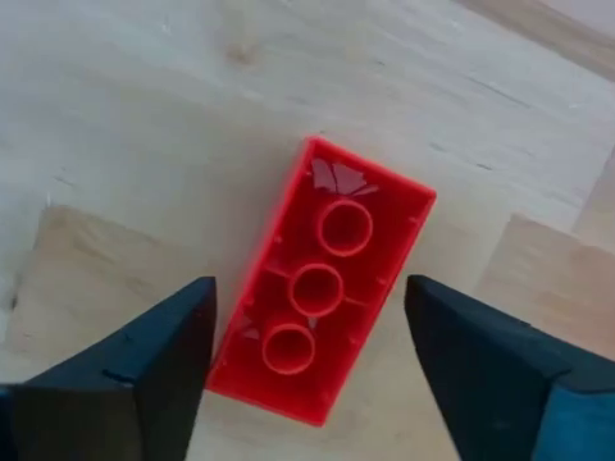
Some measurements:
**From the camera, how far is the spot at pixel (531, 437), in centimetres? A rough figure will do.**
7 cm

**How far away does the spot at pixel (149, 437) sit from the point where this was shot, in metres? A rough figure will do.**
0.06 m

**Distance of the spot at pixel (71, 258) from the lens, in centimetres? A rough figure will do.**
11 cm

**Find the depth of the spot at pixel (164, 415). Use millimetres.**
66 mm

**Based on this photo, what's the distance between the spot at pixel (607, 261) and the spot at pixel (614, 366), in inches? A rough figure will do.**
3 in

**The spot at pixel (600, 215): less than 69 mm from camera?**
no

